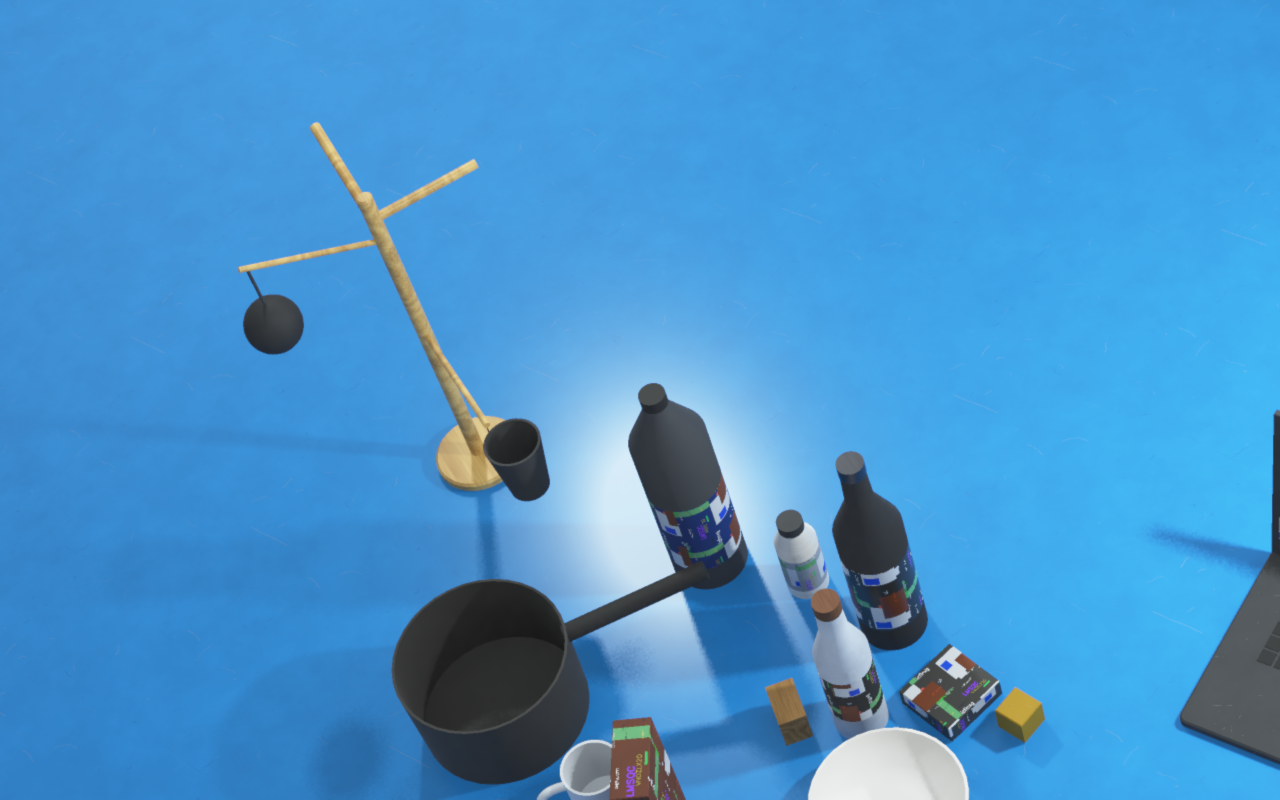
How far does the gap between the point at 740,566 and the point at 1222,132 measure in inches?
32.78

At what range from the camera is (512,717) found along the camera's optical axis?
122.72 inches

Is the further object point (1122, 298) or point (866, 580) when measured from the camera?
point (1122, 298)

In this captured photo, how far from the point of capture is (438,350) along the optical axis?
314.8 centimetres

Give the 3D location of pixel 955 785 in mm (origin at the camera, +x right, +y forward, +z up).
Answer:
(332, 2916, -405)

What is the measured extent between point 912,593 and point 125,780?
934 mm

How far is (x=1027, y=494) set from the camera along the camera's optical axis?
10.335 feet

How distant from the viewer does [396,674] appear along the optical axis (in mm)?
3061

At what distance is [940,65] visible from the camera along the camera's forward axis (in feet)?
11.782

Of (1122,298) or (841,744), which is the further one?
(1122,298)

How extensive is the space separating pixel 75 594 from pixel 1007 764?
1.169 m

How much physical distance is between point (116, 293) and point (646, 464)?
0.997 m

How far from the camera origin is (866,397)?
3.287 m

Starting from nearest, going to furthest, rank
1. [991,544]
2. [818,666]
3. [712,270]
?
[818,666] → [991,544] → [712,270]

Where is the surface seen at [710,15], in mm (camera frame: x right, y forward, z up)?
(95, 3744, 519)

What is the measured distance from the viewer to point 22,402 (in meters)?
3.591

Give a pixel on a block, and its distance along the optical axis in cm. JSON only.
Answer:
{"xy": [789, 711], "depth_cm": 299.3}

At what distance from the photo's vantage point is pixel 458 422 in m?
3.299
